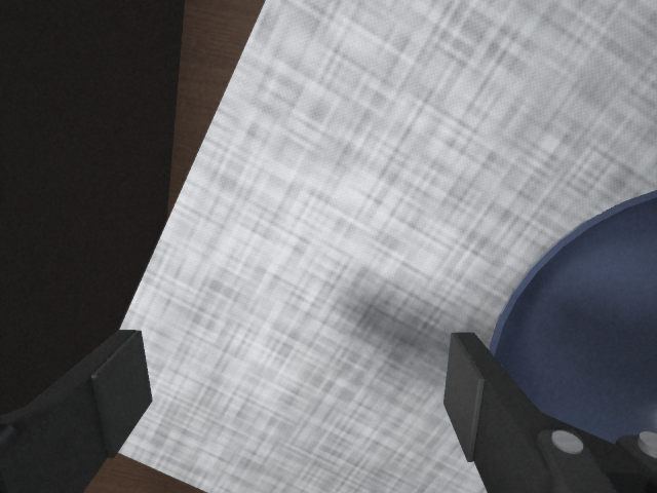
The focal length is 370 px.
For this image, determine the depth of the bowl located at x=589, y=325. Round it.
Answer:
20 centimeters
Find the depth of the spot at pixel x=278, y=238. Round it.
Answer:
20 centimeters
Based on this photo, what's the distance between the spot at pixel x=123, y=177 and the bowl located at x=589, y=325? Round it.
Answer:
67 centimeters
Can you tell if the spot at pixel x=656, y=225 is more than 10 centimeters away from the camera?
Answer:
yes
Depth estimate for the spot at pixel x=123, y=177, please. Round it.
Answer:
63 centimeters
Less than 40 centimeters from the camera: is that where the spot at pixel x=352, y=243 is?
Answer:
yes
